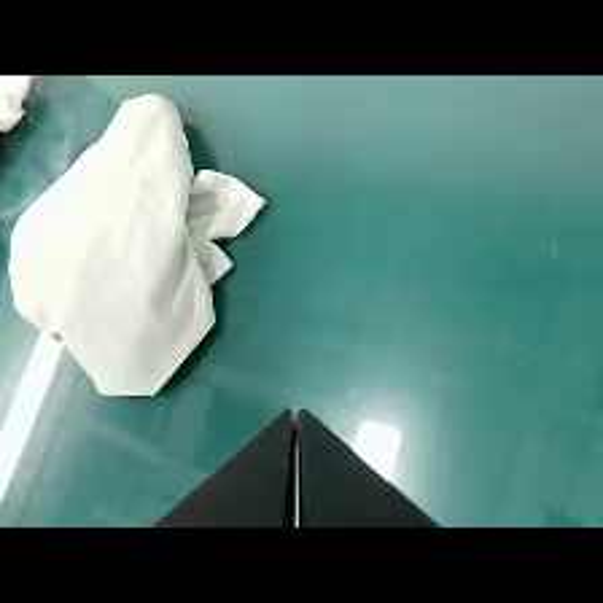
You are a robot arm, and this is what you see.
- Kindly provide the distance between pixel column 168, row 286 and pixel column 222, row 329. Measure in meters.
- 0.075m
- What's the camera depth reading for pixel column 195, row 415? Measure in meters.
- 0.530m
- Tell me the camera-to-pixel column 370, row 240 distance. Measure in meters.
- 0.497m
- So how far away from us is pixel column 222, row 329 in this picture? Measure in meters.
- 0.541m
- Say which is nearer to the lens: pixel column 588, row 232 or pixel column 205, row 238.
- Pixel column 588, row 232
